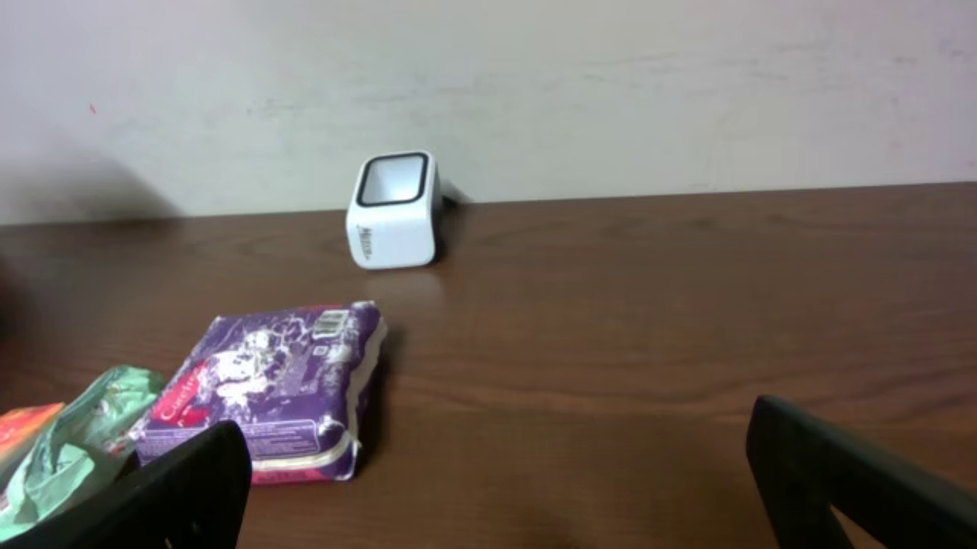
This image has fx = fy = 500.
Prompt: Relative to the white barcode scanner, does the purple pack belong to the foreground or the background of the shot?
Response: the foreground

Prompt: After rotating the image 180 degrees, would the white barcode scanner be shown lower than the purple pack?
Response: yes

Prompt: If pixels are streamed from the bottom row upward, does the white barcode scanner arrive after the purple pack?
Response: yes

